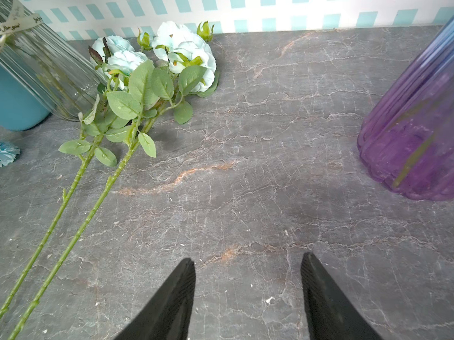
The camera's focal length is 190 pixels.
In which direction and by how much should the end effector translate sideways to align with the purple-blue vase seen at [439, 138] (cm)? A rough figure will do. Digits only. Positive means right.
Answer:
15
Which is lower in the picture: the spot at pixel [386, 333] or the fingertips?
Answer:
the spot at pixel [386, 333]
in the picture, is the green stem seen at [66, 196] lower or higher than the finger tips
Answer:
higher
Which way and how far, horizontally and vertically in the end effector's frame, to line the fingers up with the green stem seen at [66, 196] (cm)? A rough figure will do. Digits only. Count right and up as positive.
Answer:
(-25, -7)
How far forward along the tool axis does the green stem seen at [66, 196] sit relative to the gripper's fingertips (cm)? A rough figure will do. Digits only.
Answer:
16
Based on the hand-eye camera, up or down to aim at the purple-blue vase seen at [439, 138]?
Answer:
up
